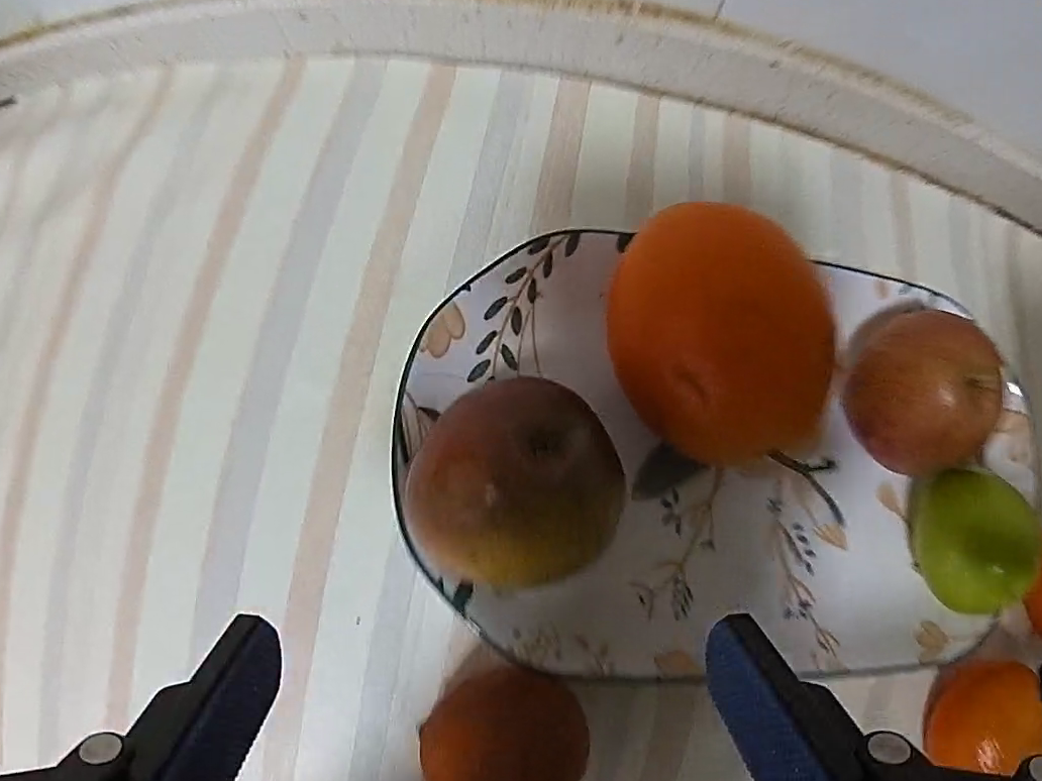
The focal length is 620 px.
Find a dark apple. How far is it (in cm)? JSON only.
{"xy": [517, 484], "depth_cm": 16.1}
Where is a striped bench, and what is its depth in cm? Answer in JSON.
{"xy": [164, 392], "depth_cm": 24.0}
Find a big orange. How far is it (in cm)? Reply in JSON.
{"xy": [719, 333], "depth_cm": 15.8}
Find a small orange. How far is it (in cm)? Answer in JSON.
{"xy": [504, 742], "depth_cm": 17.0}
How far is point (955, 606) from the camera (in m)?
0.184
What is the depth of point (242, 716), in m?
0.095
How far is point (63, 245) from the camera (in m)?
0.254
